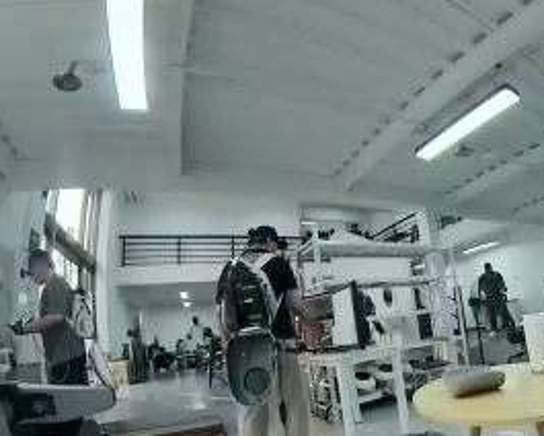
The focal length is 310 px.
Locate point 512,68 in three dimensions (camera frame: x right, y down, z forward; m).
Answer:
(1.744, -1.340, 1.943)

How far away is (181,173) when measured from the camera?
12.291 ft

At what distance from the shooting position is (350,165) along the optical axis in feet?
12.24

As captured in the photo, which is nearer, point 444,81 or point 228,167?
point 444,81

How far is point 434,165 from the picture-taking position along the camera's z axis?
3600mm

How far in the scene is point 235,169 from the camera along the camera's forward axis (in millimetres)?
3965

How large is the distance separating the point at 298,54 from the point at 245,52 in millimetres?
371

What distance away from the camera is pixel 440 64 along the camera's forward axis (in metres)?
2.12

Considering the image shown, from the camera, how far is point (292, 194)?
4035 mm

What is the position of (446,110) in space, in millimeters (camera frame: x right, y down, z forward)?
(1518, -1097, 2602)

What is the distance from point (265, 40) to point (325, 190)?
7.170 ft

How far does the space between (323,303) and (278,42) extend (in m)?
1.93

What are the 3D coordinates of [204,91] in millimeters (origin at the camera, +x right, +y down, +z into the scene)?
(-582, -1002, 2690)

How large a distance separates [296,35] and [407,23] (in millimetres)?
735

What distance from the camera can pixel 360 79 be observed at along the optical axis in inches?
95.80

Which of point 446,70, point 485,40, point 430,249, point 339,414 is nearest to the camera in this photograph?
point 485,40

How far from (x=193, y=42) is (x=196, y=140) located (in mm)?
1247

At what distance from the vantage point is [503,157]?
3.09 meters

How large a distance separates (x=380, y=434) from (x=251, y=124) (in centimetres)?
298.4

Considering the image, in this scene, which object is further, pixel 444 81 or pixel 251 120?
pixel 251 120

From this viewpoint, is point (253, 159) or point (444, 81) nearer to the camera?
point (444, 81)

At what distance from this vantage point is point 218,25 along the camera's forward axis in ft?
6.85

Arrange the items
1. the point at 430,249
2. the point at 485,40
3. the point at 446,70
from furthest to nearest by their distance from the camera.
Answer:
1. the point at 430,249
2. the point at 446,70
3. the point at 485,40
